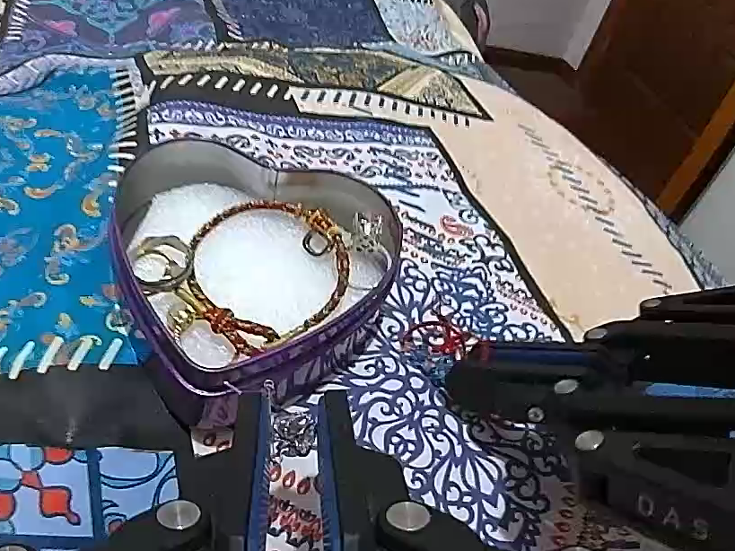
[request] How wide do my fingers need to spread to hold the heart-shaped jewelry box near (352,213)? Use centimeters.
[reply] About 8.3 centimeters.
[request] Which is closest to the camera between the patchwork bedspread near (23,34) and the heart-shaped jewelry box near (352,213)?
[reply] The heart-shaped jewelry box.
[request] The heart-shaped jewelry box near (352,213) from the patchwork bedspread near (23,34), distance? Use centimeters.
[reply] About 37.2 centimeters.
